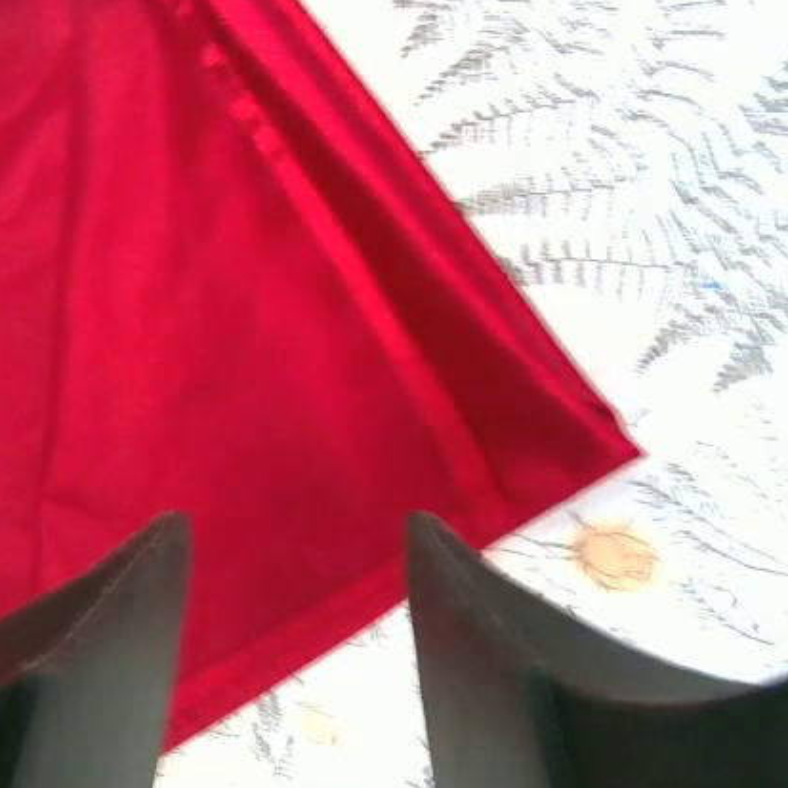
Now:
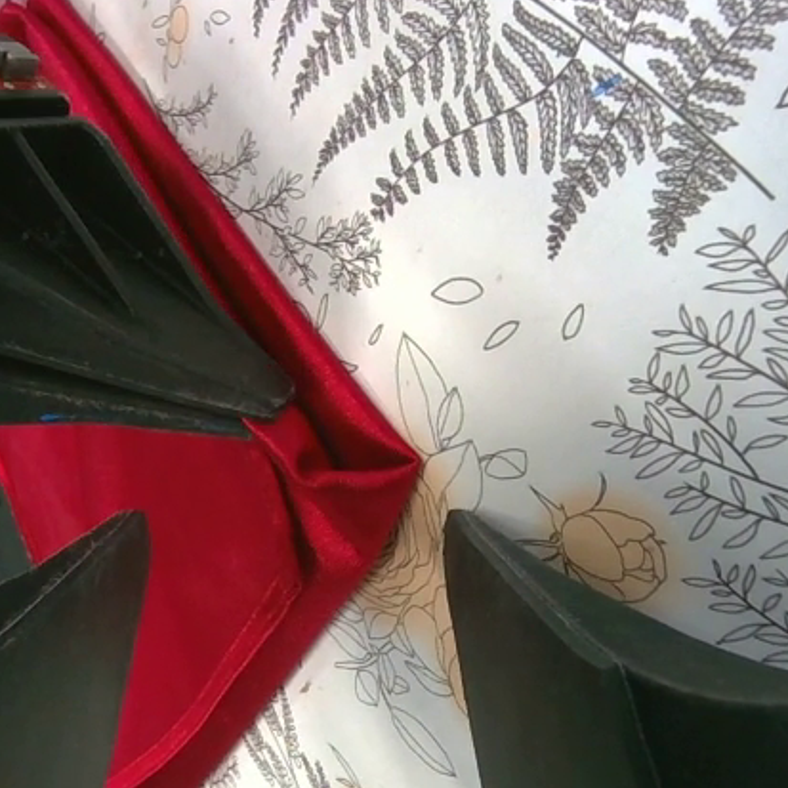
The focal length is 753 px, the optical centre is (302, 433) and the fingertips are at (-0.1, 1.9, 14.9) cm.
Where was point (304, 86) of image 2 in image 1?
[449, 143]
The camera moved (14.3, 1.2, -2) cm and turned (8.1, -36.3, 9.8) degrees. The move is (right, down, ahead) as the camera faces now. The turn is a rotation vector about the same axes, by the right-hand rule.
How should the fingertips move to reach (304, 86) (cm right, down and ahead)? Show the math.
In image 1: (449, 143)
Lens distortion: small
With the camera's turn undone = (449, 143) rotated by (-8.1, 36.3, -9.8) degrees = (1009, 97)
Shift in x = 1009 - 304 = 705 px
Pixels from centre = 1009 - 302 = 707 px
Depth = (focal length * move right - pixels from centre * move ahead) / shift = (753 * 14.3 - 707 * (-2)) / 705 = (10767.9 - (-1414)) / 705 = 12181.9 / 705 = 17.3 cm
Right of the camera = (x - centre x) * depth / focal length = (304 - 302) * 17.3 / 753 = 0.0 cm
Down from the camera = (y - centre y) * depth / focal length = (86 - 433) * 17.3 / 753 = -8.0 cm
Offset = (right, down, depth) - fingertips = (0.0, -8.0, 17.3) - (-0.1, 1.9, 14.9) = (0.1, -9.9, 2.4) cm
Would closing now pinch that exact spot? no
